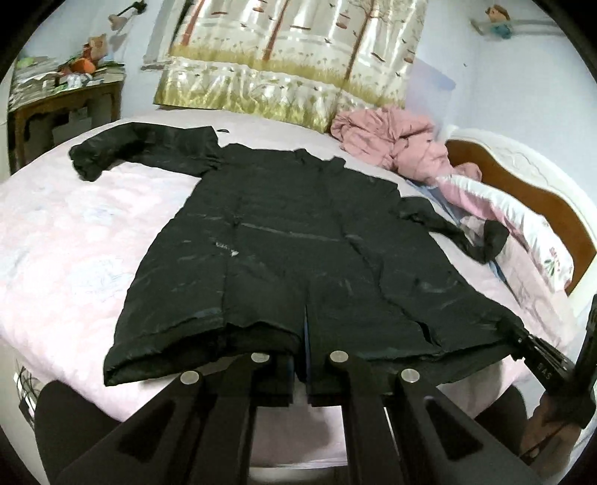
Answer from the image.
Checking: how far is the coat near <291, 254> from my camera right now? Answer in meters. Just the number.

0.284

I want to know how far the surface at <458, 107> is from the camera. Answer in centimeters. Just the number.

116.5

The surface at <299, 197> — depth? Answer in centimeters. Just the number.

44.2

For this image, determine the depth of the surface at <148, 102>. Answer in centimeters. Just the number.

109.3

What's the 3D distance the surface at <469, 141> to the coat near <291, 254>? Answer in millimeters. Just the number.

1556

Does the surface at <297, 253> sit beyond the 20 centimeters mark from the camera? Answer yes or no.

yes

